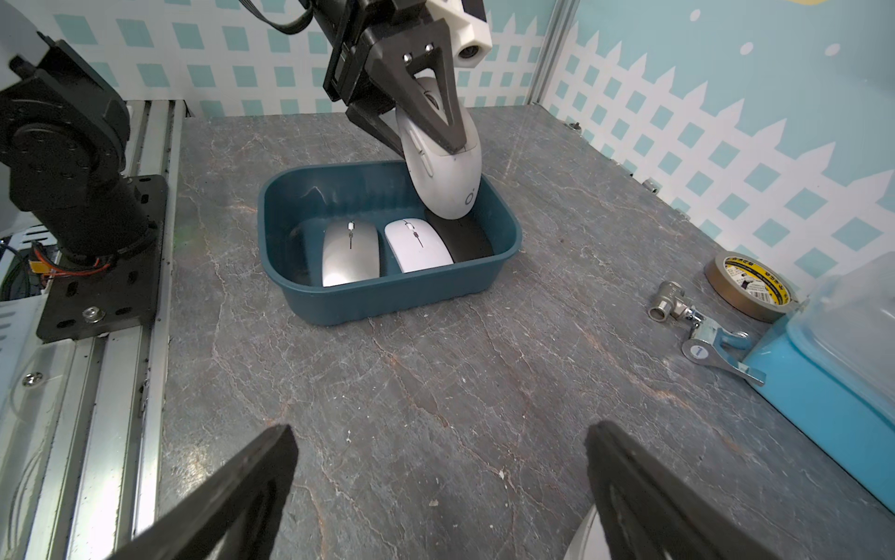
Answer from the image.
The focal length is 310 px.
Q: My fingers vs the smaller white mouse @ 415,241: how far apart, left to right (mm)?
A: left 31
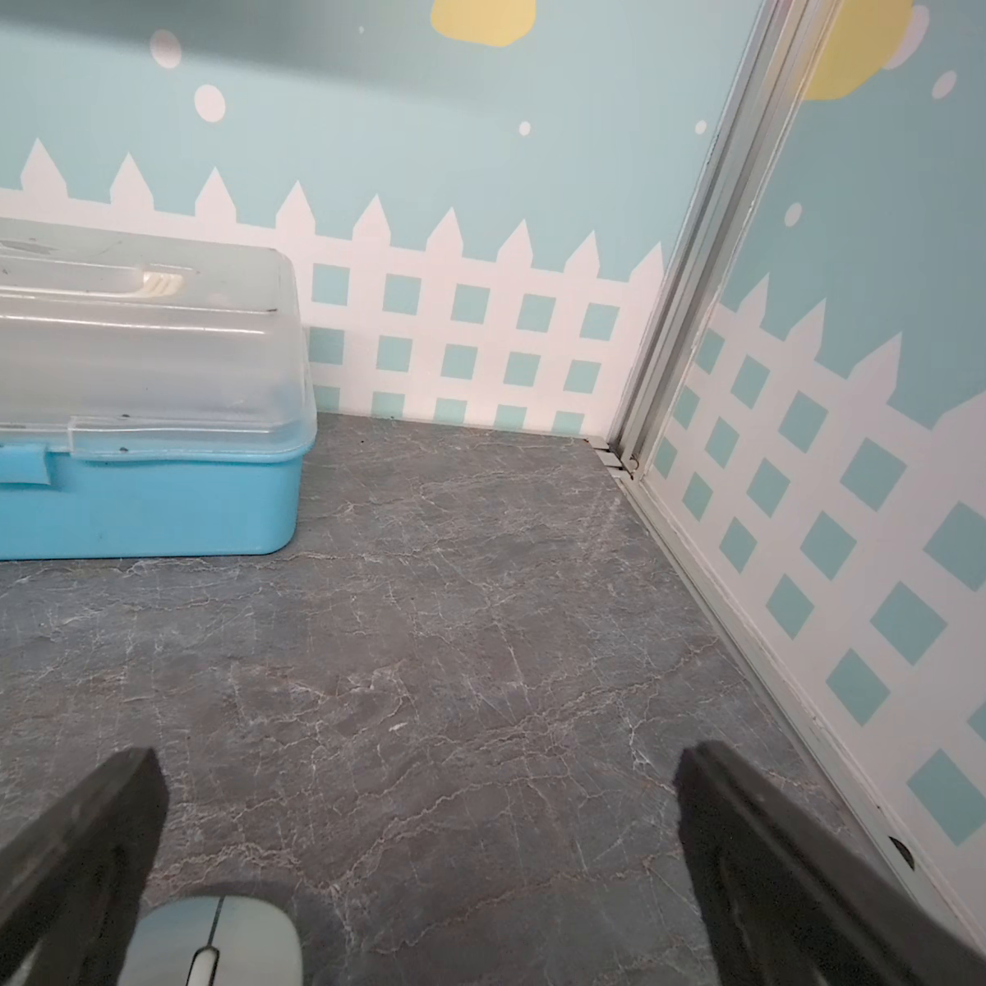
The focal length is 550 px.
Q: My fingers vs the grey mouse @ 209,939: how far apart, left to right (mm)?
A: left 62
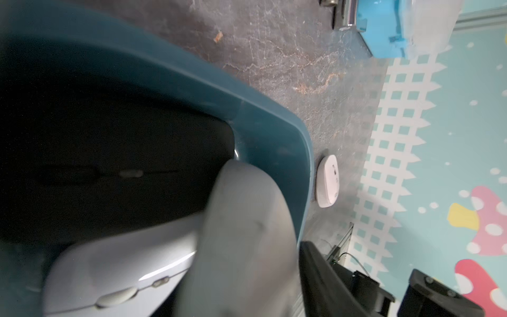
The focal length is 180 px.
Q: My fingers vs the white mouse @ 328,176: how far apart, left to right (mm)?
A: right 125
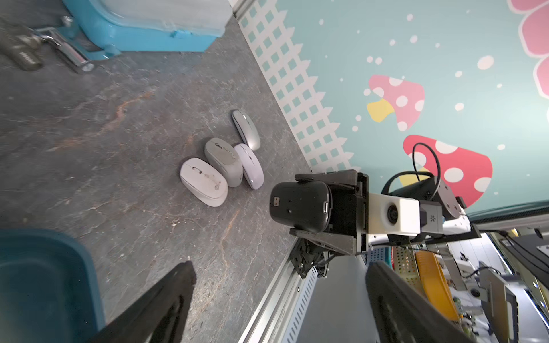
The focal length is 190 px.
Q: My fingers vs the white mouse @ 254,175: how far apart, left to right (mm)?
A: left 54
